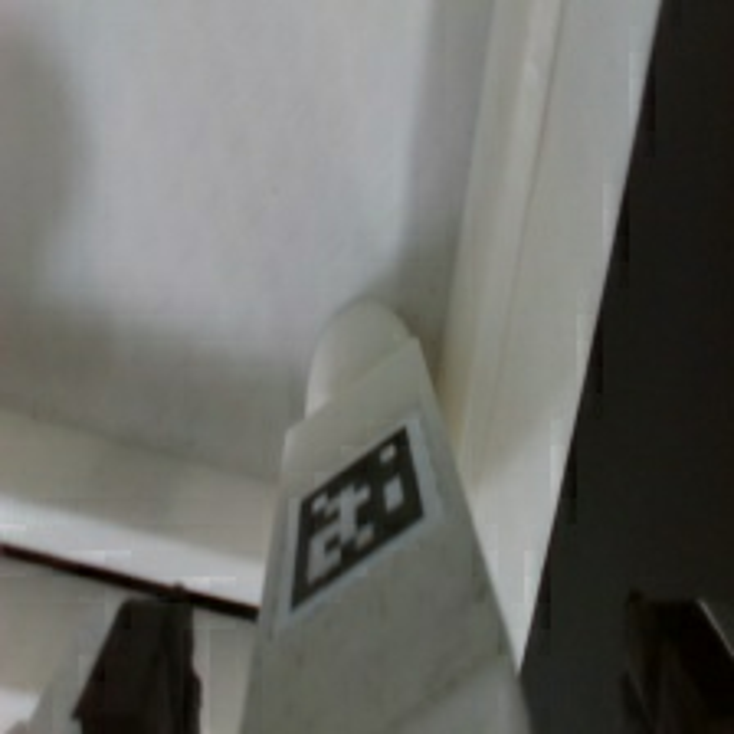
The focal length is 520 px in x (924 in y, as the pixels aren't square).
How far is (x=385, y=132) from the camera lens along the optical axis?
0.438 ft

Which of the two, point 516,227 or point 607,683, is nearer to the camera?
point 516,227

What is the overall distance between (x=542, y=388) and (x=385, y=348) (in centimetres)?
3.8

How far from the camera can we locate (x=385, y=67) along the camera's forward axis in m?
0.131

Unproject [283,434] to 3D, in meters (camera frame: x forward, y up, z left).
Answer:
(0.145, -0.012, 0.025)

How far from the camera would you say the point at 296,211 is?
13.4cm

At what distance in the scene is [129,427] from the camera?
13.9 centimetres

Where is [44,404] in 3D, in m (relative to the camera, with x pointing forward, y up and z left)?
(0.136, -0.006, 0.086)

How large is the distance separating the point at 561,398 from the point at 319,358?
2.40 inches

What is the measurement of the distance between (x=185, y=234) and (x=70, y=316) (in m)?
0.031

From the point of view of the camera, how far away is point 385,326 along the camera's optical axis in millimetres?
134

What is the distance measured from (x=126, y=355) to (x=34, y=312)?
2.2 centimetres

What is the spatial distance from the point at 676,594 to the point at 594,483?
4.1 centimetres

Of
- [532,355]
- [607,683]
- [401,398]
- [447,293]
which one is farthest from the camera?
[607,683]

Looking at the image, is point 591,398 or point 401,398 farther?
point 591,398

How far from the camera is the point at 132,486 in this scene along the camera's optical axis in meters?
0.130

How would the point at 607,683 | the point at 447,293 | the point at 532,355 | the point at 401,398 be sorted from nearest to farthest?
1. the point at 401,398
2. the point at 532,355
3. the point at 447,293
4. the point at 607,683

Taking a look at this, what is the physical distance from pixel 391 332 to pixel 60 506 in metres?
0.081

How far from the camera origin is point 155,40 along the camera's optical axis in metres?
0.124

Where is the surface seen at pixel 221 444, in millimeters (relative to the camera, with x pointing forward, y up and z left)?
(143, -13, 42)

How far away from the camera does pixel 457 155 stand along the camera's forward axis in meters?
0.137

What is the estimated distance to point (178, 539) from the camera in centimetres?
12.3

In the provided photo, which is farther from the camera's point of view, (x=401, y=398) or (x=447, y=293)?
(x=447, y=293)
